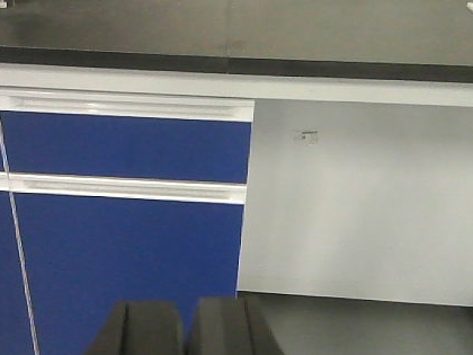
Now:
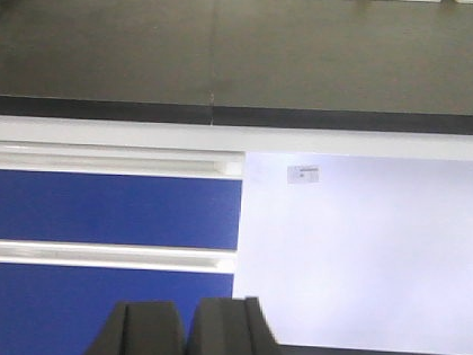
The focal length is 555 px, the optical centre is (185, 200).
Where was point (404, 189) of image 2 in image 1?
[394, 150]
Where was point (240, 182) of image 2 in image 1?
[250, 123]
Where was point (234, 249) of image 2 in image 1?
[244, 183]
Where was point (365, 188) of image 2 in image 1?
[359, 149]
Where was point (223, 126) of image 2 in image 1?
[236, 75]
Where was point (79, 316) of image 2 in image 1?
[114, 243]
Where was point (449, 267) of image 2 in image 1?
[435, 222]
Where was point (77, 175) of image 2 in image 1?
[117, 118]
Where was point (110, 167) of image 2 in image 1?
[144, 111]
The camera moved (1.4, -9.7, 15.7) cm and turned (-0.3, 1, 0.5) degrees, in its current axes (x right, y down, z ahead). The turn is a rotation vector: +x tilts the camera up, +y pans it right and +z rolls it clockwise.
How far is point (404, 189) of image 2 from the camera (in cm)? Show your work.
In image 1: (394, 150)
Lens distortion: small
With the camera's turn undone = (394, 150) rotated by (0.3, -1, -0.5) degrees = (383, 146)
Parallax in y = 146 − 189 = -43 px
Pixels from centre = 146 − 200 = -54 px
Depth = (focal length × move down − pixels from centre × move ahead) ÷ parallax = (555 × (-9.7) − (-54) × 15.7) ÷ (-43) = (-5383.5 − (-847.8)) ÷ (-43) = -4535.7 ÷ (-43) = 105.5 cm
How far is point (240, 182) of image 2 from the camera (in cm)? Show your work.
In image 1: (250, 123)
Lens distortion: small
With the camera's turn undone = (250, 123) rotated by (0.3, -1, -0.5) degrees = (240, 120)
Parallax in y = 120 − 182 = -62 px
Pixels from centre = 120 − 200 = -80 px
Depth = (focal length × move down − pixels from centre × move ahead) ÷ parallax = (555 × (-9.7) − (-80) × 15.7) ÷ (-62) = (-5383.5 − (-1256)) ÷ (-62) = -4127.5 ÷ (-62) = 66.6 cm
